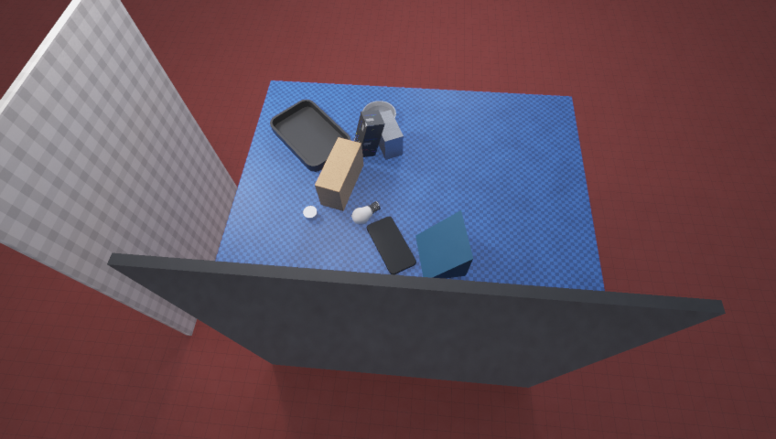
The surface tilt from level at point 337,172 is 0°.
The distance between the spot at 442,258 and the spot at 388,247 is 137 millimeters.
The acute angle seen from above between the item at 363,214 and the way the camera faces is 55°.
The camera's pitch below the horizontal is 62°.
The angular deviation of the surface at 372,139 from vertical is 0°.
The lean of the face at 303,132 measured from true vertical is 90°.
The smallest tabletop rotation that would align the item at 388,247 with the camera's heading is 25°.
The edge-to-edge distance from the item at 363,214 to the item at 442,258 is 110 millimeters.
